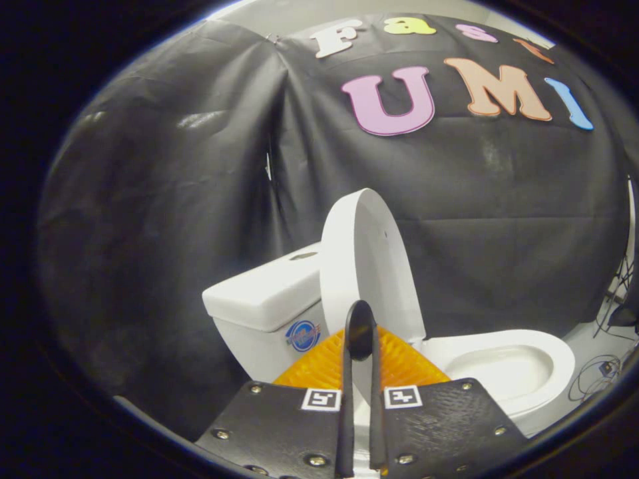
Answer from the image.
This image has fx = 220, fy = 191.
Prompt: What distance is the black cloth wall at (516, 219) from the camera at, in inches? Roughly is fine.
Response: 18

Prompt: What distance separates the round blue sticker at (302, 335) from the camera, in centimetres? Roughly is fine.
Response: 20

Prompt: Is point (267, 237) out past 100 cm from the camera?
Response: No

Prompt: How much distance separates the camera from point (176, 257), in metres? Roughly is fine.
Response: 0.45

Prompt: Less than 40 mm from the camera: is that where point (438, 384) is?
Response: No

